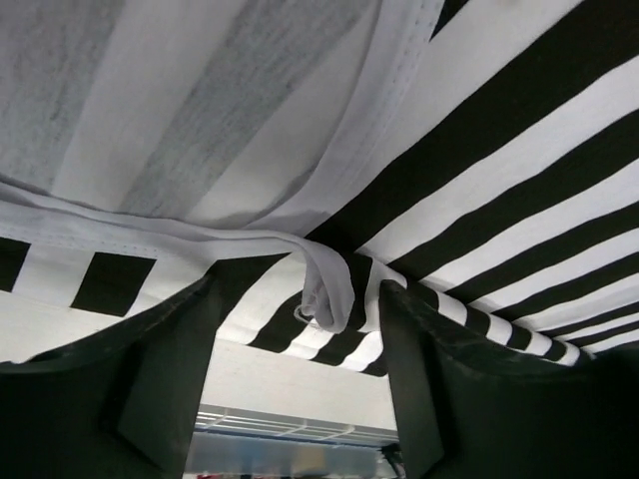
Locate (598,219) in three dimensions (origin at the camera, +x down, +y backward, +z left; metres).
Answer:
(-0.009, -0.138, -0.102)

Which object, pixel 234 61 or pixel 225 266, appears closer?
pixel 234 61

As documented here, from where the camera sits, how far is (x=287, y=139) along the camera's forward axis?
0.351 ft

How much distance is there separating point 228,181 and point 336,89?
0.146 ft

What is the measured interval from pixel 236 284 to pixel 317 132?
8.3cm

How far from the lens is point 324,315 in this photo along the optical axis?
0.139m

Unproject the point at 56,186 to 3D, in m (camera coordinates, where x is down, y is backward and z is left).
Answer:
(-0.018, -0.120, 0.079)

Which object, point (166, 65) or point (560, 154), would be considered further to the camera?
point (560, 154)

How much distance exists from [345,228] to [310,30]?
0.232 feet

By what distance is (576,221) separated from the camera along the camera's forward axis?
13.9 centimetres

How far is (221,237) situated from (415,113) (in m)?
0.079

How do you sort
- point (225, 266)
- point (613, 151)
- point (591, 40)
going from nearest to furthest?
point (591, 40) → point (613, 151) → point (225, 266)

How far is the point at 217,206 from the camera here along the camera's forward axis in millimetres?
130

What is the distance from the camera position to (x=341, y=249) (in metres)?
0.151

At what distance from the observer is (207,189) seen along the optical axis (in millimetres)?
123

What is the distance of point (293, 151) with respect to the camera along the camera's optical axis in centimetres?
11.0

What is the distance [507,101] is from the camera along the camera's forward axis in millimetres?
98

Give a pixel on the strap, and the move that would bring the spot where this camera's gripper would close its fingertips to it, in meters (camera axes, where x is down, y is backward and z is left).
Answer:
(324,289), offset (-0.001, 0.014, -0.010)
